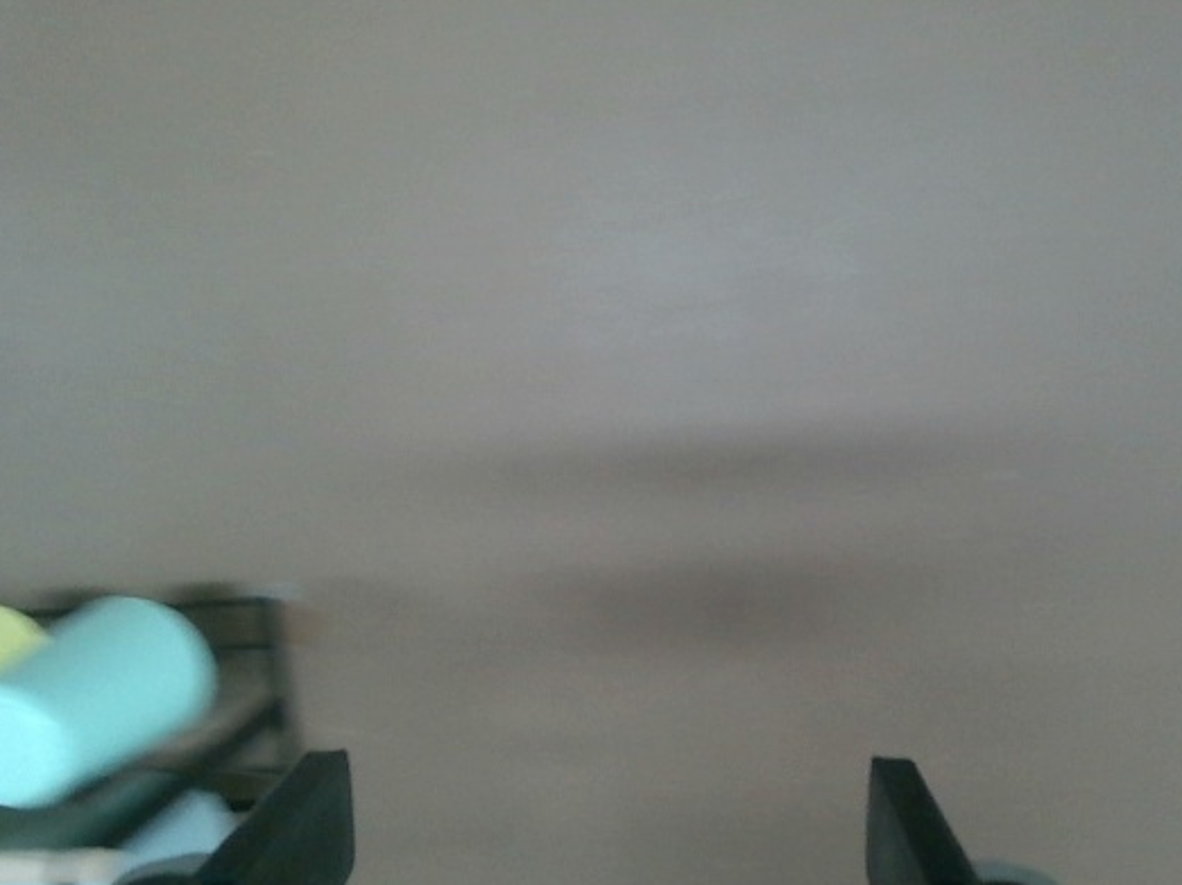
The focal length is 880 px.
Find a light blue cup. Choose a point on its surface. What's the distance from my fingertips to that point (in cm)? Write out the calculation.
Where the fingertips would meet: pixel (620, 777), depth ~ 16.4 cm
Light blue cup: pixel (121, 680), depth ~ 39.9 cm
Ahead = object depth - fingertip depth = 39.9 - 16.4 = 23.5 cm
Right of the fingertips ~ -24.5 cm
Down from the fingertips ~ 4.2 cm
Straight-line distance = sqrt(ahead**2 + right**2 + down**2) = sqrt(23.5**2 + (-24.5)**2 + 4.2**2) = 34.2 cm
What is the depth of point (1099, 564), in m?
0.490
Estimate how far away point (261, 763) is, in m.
0.529
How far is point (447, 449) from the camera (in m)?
0.502
